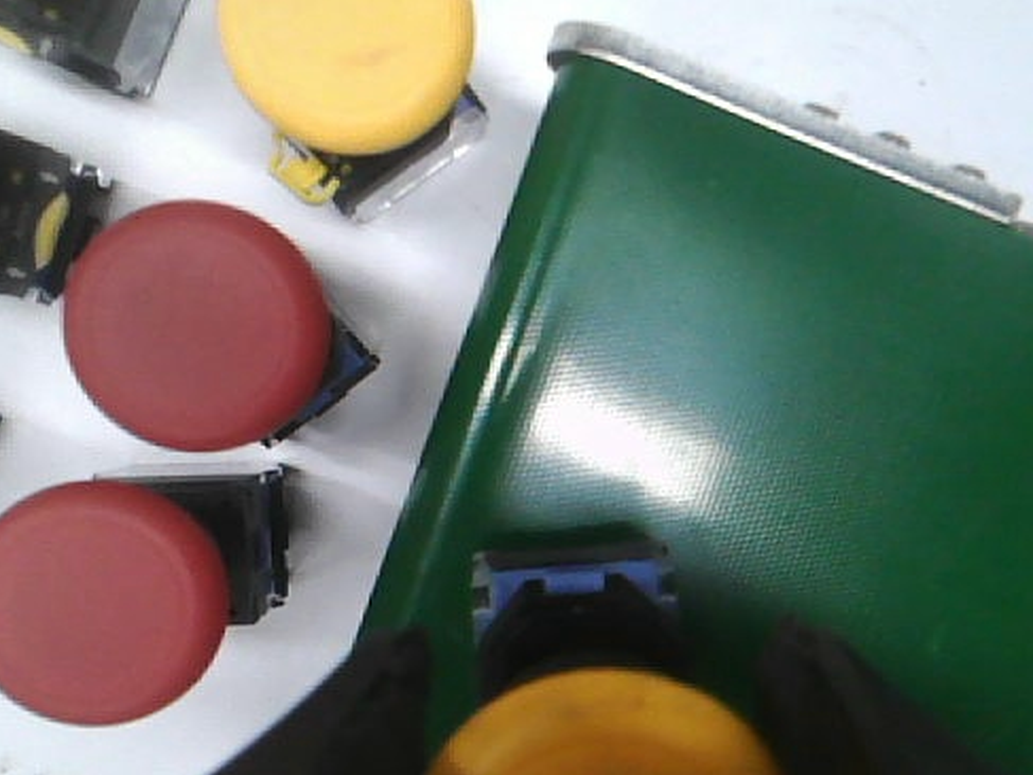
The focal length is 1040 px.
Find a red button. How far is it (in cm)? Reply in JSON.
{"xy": [96, 597], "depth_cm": 15.8}
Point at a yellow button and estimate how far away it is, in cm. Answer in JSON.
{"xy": [351, 73], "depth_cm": 15.7}
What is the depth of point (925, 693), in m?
0.182
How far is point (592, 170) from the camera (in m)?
0.167
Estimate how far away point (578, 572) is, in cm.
14.2
